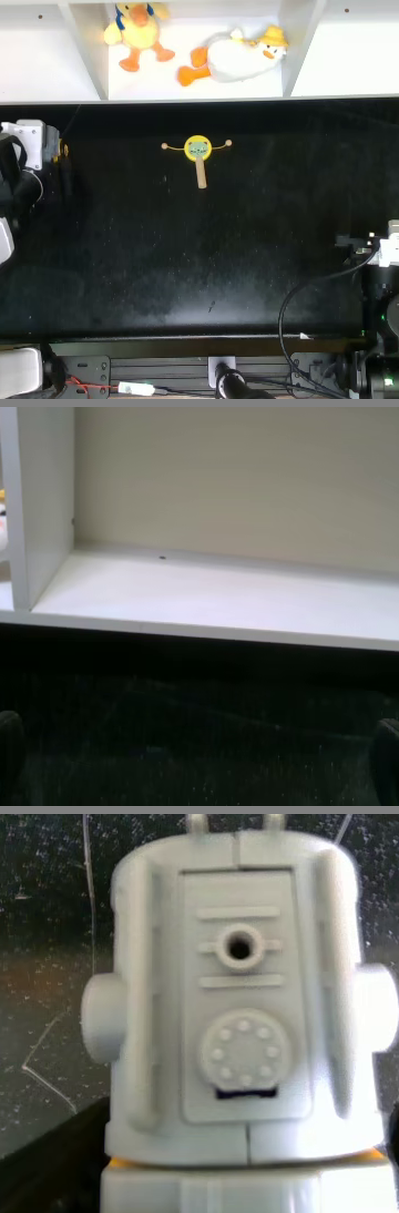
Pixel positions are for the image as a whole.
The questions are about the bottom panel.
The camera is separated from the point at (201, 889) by 7.5 centimetres.
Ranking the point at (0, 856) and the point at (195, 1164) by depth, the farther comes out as the point at (0, 856).
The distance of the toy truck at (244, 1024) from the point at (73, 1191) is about 4.2 centimetres.
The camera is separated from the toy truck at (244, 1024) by 6.8 centimetres.
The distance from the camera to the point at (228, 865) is 7.5 centimetres.
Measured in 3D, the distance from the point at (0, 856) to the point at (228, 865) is 11.2 centimetres.
